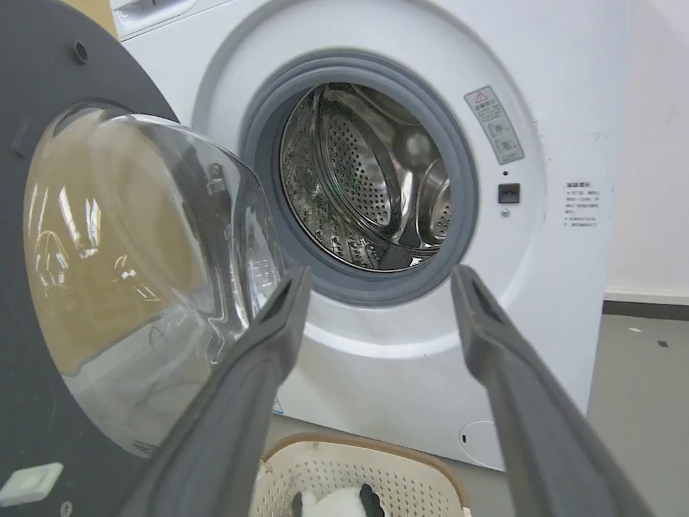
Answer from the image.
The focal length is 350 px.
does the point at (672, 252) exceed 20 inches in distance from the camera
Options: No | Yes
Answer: Yes
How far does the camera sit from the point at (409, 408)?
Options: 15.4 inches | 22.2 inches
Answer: 22.2 inches
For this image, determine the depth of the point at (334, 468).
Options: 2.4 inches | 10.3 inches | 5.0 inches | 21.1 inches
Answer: 21.1 inches
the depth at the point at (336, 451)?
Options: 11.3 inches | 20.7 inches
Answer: 20.7 inches
